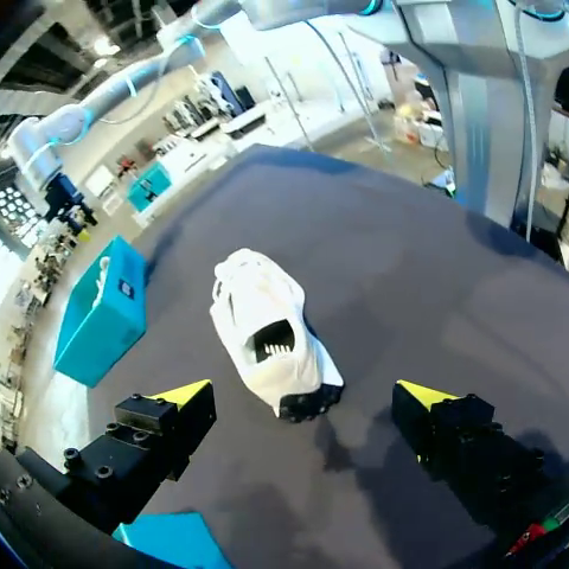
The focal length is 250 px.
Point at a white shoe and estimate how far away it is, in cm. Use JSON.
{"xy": [281, 362], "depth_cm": 20.7}
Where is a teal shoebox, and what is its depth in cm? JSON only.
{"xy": [158, 177], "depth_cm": 125.8}
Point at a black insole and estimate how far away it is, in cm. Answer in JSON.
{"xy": [276, 334], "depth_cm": 29.1}
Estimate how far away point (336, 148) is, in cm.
226.1
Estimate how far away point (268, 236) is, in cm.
50.6
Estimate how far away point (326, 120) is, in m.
2.452
